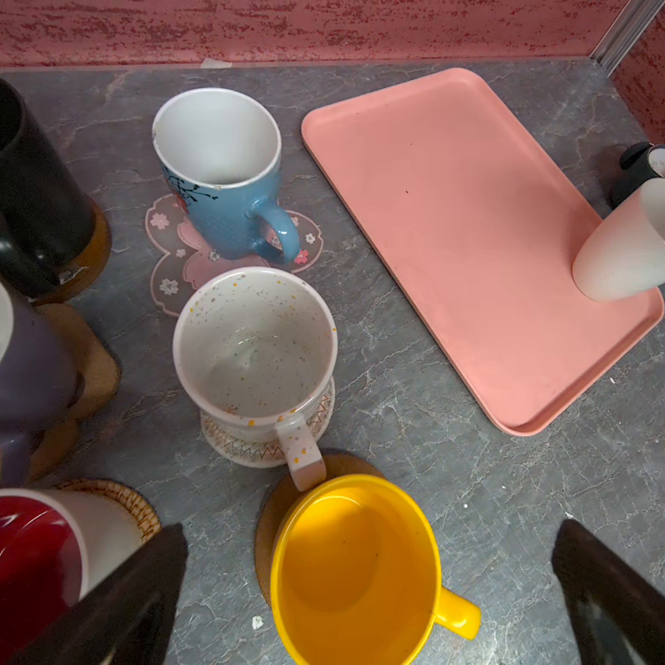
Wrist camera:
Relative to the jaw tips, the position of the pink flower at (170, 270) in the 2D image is higher.
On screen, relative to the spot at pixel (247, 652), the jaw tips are higher.
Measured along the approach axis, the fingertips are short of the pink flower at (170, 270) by 24.6 cm.
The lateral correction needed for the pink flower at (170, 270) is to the left.
